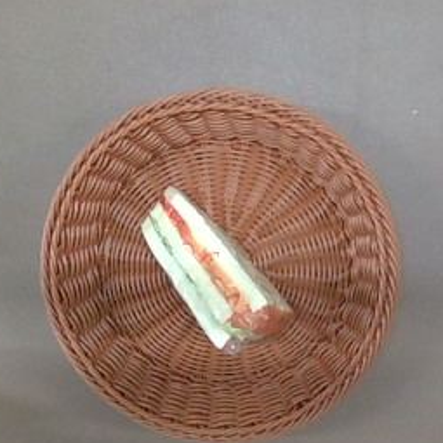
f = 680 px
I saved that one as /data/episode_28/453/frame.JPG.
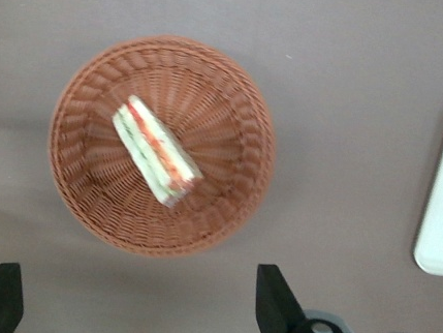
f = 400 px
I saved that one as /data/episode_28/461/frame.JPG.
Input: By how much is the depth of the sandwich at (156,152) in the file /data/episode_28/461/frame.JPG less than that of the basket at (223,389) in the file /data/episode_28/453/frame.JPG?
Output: 12.6 cm
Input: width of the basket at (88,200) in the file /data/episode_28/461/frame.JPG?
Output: About 28.9 cm
